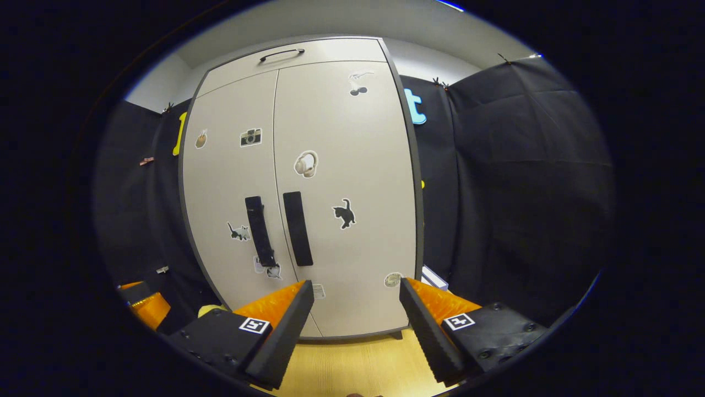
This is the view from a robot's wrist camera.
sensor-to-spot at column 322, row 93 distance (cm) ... 28.1
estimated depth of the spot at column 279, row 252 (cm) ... 32.0
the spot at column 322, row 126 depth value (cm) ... 29.1
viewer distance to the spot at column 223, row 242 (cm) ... 30.0
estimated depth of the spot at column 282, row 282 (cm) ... 33.2
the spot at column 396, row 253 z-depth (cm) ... 33.6
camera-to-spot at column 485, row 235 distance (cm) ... 79.9
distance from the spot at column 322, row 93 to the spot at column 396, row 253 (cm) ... 39.3
